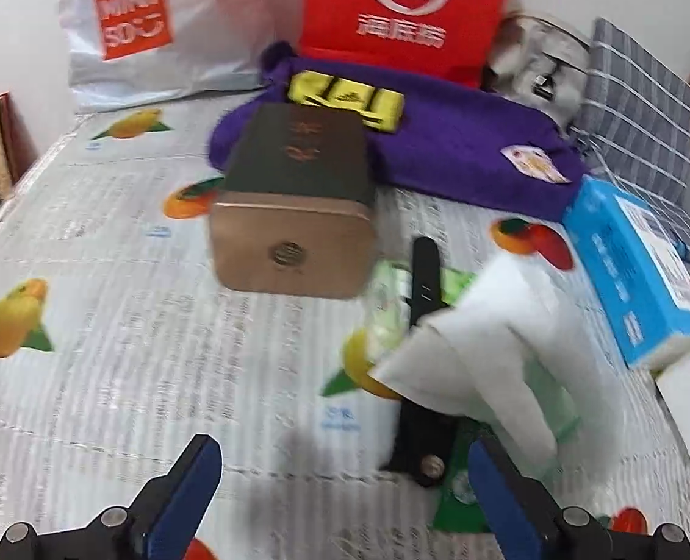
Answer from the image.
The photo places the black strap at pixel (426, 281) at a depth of 20 cm.
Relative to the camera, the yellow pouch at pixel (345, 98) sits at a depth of 35 cm.
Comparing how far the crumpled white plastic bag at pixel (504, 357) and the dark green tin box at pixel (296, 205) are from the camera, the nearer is the crumpled white plastic bag.
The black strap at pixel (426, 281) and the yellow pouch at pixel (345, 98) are 25 cm apart.
